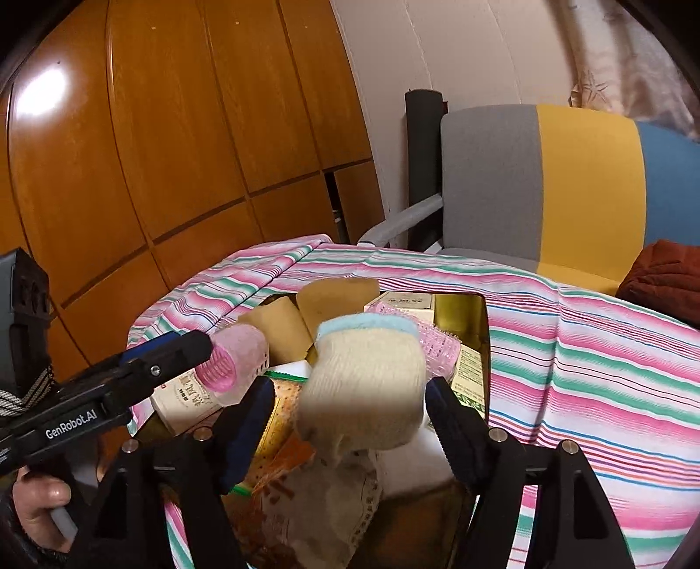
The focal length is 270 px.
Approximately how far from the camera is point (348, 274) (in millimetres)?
459

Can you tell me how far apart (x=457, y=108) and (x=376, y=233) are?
0.75m

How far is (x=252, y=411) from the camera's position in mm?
87

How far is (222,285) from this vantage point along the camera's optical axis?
1.702 feet

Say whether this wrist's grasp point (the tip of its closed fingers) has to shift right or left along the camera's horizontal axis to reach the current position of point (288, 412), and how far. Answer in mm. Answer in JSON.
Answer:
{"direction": "left", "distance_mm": 44}

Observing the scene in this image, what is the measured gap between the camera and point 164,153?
0.57 meters

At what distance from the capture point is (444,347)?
0.496 feet

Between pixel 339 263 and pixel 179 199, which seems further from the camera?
pixel 179 199

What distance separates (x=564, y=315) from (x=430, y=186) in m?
0.87

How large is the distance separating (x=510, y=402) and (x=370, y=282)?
0.17 metres

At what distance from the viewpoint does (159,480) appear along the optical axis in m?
0.05

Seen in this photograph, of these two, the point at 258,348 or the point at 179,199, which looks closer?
the point at 258,348

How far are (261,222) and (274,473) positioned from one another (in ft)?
3.03

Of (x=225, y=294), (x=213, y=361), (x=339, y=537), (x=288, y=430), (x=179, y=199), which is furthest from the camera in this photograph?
(x=179, y=199)

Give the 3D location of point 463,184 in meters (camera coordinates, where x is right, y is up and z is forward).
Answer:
(0.395, 0.425, 0.801)

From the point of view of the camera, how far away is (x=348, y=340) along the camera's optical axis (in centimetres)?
12.8

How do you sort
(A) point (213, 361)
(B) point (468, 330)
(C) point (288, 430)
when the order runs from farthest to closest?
(B) point (468, 330)
(C) point (288, 430)
(A) point (213, 361)

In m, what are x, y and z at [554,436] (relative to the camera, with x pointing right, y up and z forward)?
(0.158, -0.099, 0.145)

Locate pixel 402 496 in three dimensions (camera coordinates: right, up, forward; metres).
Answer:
(0.031, -0.109, 0.124)

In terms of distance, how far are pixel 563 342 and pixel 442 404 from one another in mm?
225

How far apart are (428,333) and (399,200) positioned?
1.33 m

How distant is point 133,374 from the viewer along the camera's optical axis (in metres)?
0.09

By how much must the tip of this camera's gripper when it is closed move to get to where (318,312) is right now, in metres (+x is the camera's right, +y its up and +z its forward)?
(-0.031, 0.031, 0.138)

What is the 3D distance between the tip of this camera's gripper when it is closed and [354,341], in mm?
21

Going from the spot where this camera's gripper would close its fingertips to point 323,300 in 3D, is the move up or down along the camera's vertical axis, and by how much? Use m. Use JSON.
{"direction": "up", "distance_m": 0.043}

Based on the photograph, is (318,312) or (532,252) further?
(532,252)

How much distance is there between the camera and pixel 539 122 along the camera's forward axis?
0.53 meters
